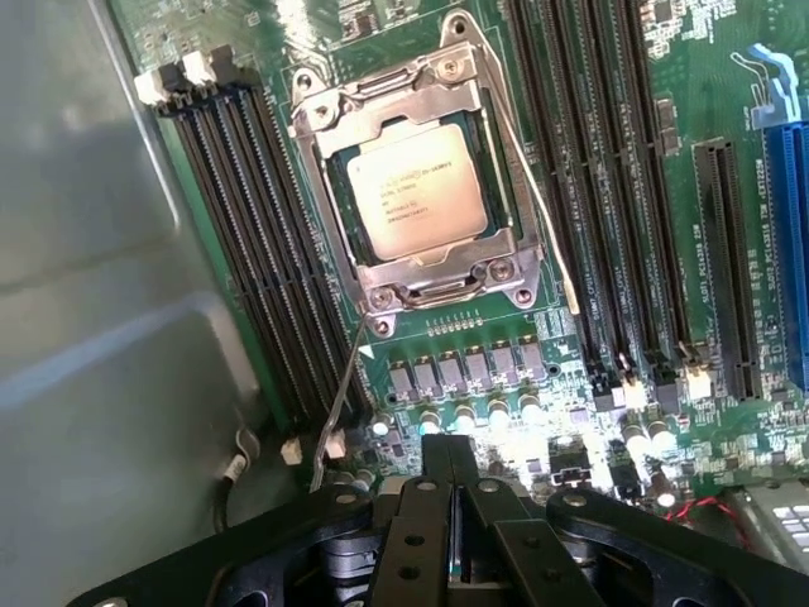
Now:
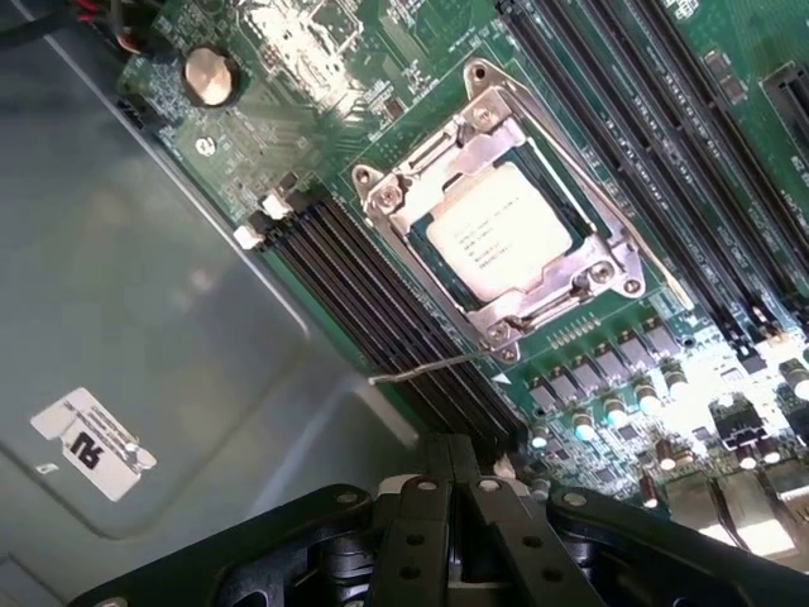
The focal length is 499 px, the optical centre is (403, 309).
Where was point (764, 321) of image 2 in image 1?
[625, 367]
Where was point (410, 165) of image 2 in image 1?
[357, 87]
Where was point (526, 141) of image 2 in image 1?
[479, 110]
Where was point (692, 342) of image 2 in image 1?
[556, 370]
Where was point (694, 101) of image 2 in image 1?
[636, 138]
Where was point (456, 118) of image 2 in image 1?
[422, 58]
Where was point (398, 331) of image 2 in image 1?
[279, 264]
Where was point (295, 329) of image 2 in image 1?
[165, 216]
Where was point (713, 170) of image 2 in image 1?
[631, 209]
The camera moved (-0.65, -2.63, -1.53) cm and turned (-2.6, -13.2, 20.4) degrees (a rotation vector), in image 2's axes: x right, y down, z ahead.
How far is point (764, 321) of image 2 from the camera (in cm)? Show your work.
Same point in image 1: (625, 367)
Lens distortion: small
Without the rotation = (625, 367) rotated by (2.6, 13.2, -20.4) degrees = (782, 236)
Parallax in y = 236 - 321 = -85 px
Pixels from centre = 236 - 309 = -73 px
Depth = (focal length × move down - pixels from centre × move ahead) / parallax = (499 × (-2.63) - (-73) × (-1.53)) / (-85) = (-1312.37 - 111.69) / (-85) = -1424.06 / (-85) = 16.8 cm
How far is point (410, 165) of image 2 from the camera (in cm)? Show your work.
Same point in image 1: (357, 87)
Lens distortion: small
Without the rotation = (357, 87) rotated by (2.6, 13.2, -20.4) degrees = (391, 73)
Parallax in y = 73 - 165 = -92 px
Pixels from centre = 73 - 309 = -236 px
Depth = (focal length × move down - pixels from centre × move ahead) / parallax = (499 × (-2.63) - (-236) × (-1.53)) / (-92) = (-1312.37 - 361.08) / (-92) = -1673.45 / (-92) = 18.2 cm
